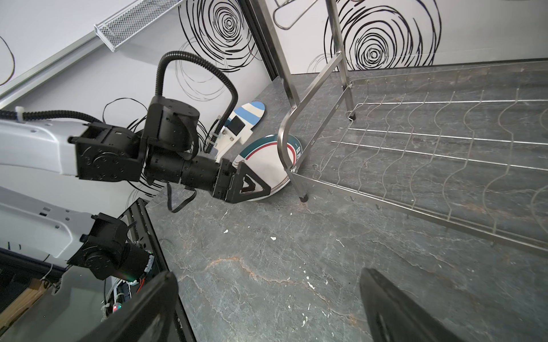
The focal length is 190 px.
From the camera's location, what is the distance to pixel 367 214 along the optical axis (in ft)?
0.997

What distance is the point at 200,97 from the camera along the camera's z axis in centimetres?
72.9

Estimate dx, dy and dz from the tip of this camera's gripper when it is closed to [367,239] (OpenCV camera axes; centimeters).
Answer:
(14.9, 4.6, 18.7)

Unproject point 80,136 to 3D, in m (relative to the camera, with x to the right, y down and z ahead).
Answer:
(-0.245, -0.041, 0.249)

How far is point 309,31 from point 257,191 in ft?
1.937

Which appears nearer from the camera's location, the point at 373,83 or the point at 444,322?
the point at 444,322

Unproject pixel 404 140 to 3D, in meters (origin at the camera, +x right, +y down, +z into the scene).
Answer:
(0.257, -0.053, 0.358)

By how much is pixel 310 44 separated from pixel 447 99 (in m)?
0.478

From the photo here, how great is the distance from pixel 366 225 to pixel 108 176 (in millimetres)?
389

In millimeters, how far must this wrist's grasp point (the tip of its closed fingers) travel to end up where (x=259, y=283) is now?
249

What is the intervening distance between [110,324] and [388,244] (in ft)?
1.001

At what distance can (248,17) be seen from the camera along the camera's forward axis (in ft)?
2.457

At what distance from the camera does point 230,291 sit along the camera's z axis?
0.323 meters

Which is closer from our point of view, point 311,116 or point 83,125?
point 83,125

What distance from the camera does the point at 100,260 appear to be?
344 millimetres

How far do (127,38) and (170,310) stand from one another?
0.648 metres

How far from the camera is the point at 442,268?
0.227 meters

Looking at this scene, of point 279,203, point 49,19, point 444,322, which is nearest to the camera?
point 444,322

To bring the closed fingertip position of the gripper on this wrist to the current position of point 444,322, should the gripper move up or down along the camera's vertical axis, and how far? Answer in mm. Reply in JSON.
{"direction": "down", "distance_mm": 100}

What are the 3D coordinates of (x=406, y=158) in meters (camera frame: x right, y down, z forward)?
(0.243, -0.019, 0.334)

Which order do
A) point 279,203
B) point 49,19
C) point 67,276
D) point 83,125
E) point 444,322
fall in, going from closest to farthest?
point 444,322 < point 83,125 < point 279,203 < point 49,19 < point 67,276

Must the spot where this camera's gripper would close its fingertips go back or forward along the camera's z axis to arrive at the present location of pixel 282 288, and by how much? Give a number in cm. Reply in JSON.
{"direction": "forward", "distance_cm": 19.7}

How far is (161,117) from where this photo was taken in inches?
11.08

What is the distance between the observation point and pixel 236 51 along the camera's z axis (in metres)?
0.768

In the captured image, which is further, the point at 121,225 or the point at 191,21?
the point at 191,21

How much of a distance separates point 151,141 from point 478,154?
1.623 feet

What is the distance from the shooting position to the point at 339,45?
13.91 inches
